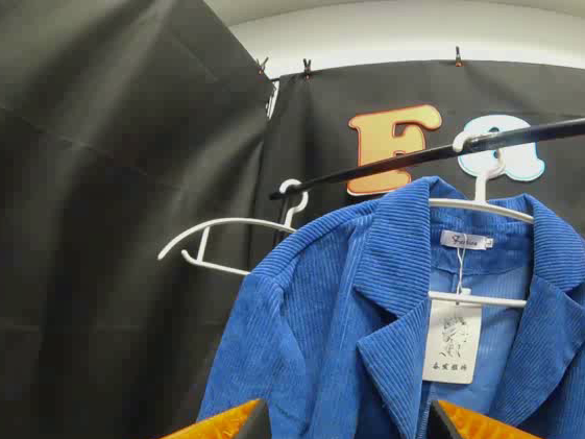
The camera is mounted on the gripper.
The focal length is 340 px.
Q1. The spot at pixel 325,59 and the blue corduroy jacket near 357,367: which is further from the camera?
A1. spot at pixel 325,59

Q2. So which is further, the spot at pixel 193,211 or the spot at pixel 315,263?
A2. spot at pixel 193,211

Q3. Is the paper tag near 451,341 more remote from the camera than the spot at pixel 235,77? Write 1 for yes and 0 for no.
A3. 0

